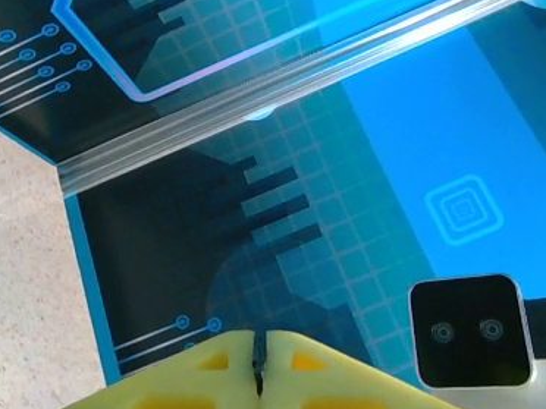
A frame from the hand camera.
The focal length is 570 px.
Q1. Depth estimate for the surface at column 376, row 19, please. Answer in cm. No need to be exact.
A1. 77 cm.

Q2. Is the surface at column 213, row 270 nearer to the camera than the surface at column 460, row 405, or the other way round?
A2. The surface at column 460, row 405.

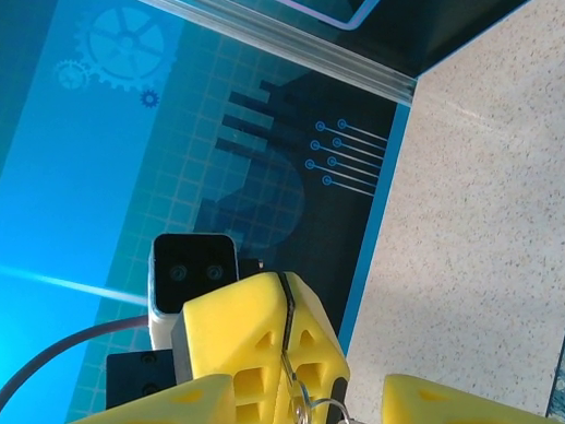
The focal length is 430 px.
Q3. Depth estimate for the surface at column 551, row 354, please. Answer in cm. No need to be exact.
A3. 33 cm.

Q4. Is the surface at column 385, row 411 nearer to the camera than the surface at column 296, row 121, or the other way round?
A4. The surface at column 385, row 411.

